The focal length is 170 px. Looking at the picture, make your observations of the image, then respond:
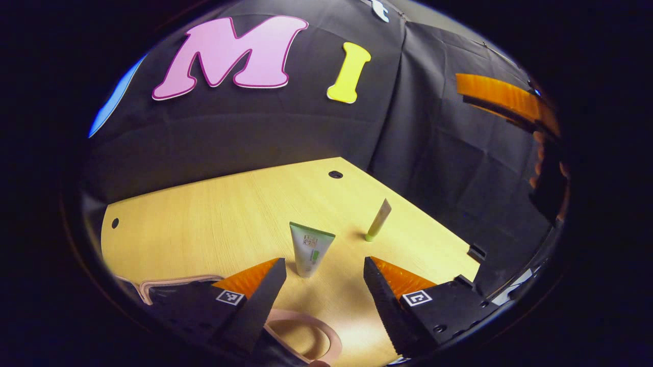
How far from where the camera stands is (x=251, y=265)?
10.10 inches

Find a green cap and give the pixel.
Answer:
(369, 238)

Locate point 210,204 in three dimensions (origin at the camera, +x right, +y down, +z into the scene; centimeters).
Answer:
(-31.6, 5.6, 36.6)

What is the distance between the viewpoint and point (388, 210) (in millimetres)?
296

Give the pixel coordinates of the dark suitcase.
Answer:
(168, 283)

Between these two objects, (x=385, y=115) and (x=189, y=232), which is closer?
(x=189, y=232)

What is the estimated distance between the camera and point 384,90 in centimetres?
55.5

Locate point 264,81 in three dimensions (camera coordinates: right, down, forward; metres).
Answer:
(-0.159, -0.308, 0.317)

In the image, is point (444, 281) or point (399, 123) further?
point (399, 123)

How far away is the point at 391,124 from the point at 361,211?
0.542m

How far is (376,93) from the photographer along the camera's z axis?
545mm

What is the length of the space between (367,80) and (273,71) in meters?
0.358

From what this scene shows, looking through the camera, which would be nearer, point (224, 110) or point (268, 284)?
point (268, 284)

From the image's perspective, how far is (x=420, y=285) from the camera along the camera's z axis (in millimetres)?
77

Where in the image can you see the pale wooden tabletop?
(214,214)

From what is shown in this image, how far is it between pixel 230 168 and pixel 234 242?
293mm

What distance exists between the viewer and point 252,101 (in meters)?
0.350

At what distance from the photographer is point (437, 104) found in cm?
54.5

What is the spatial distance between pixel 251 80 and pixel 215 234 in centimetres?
43.0

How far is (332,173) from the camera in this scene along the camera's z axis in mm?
617
